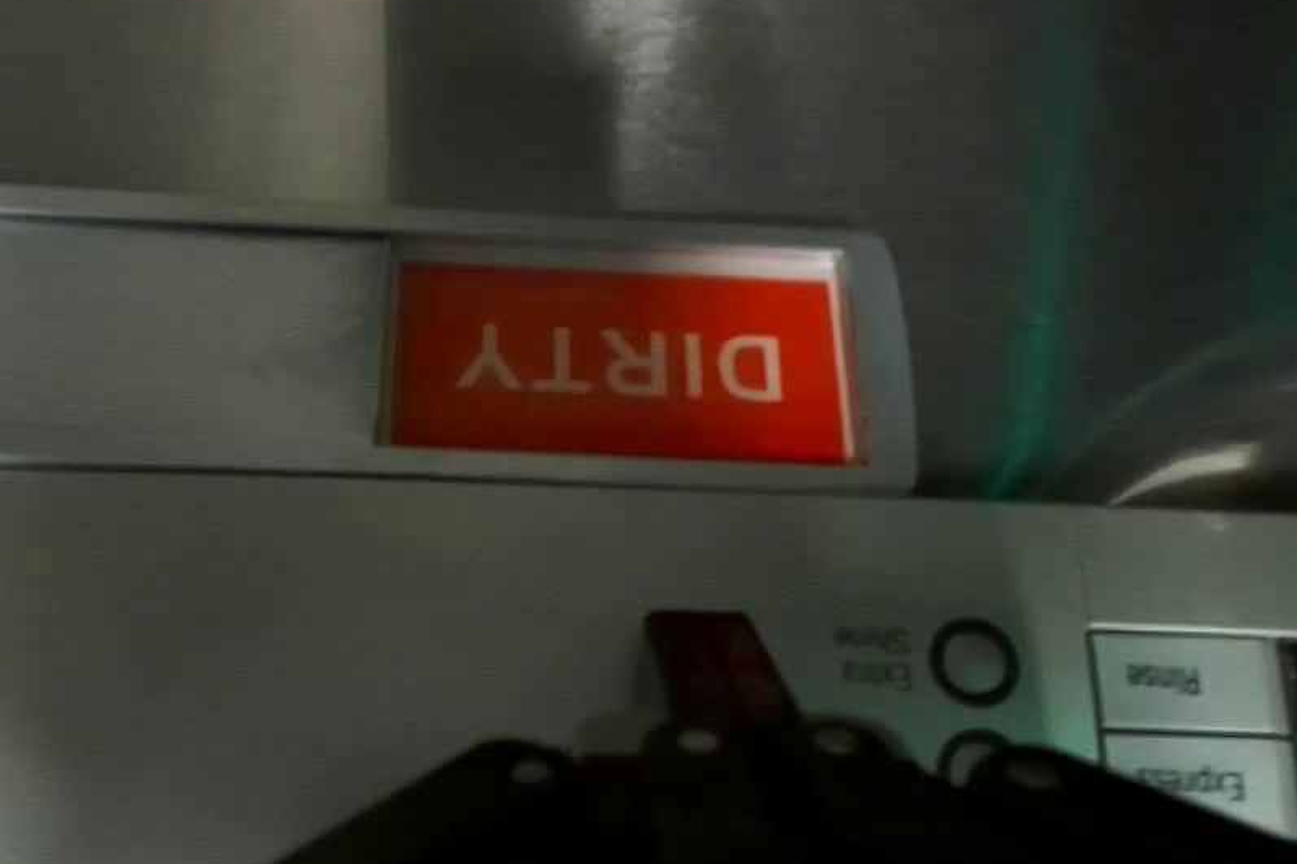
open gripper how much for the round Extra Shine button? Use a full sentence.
Measured across, the round Extra Shine button comes to 1.3 centimeters.
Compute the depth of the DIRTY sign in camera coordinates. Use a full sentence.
The depth of the DIRTY sign is 19.8 centimeters.
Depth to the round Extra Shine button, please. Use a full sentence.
The distance from the camera to the round Extra Shine button comes out to 17.6 centimeters.
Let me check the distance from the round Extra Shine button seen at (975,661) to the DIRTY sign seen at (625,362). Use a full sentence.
The straight-line distance between the round Extra Shine button and the DIRTY sign is 7.2 centimeters.
